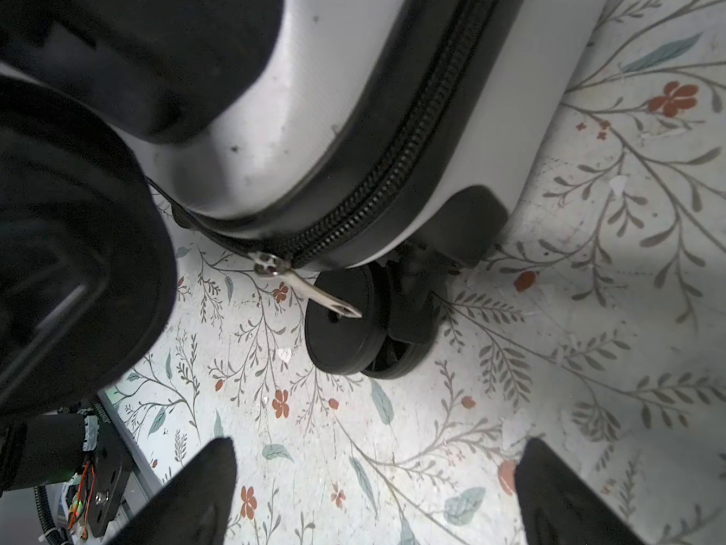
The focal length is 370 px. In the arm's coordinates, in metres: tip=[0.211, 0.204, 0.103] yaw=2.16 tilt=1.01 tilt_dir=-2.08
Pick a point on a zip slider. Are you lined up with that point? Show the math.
Zip slider: pixel (270, 266)
Going straight down, the gripper lands at: (494, 436)
Gap right in the picture ≈ -0.026 m
Gap up in the picture ≈ 0.050 m
Picture right, in the arm's axes = (cos(yaw), sin(yaw)) = (cos(2.16), sin(2.16)) = (-0.556, 0.831)
Picture up, in the arm's axes = (-sin(yaw), cos(yaw)) = (-0.831, -0.556)
Move = gap right × picture right + gap up × picture up = -0.026 × (-0.556, 0.831) + 0.050 × (-0.831, -0.556) = (-0.027, -0.049) m
Goal = tip + move = (0.211, 0.204) + (-0.027, -0.049) = (0.184, 0.155) m
Length of the move = √((-0.027)² + (-0.049)²) = 0.056 m
Lined up (within 0.02 m)? 0.056 ≥ 0.02, so no
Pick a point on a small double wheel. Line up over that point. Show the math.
Small double wheel: pixel (353, 346)
Going straight down, the gripper lands at: (494, 436)
Gap right in the picture ≈ -0.043 m
Gap up in the picture ≈ 0.036 m
Picture right, in the arm's axes = (cos(yaw), sin(yaw)) = (cos(2.16), sin(2.16)) = (-0.556, 0.831)
Picture up, in the arm's axes = (-sin(yaw), cos(yaw)) = (-0.831, -0.556)
Move = gap right × picture right + gap up × picture up = -0.043 × (-0.556, 0.831) + 0.036 × (-0.831, -0.556) = (-0.006, -0.056) m
Goal = tip + move = (0.211, 0.204) + (-0.006, -0.056) = (0.205, 0.148) m
Length of the move = √((-0.006)² + (-0.056)²) = 0.056 m
Lined up before the move (within 0.02 m)? 0.056 ≥ 0.02, so no
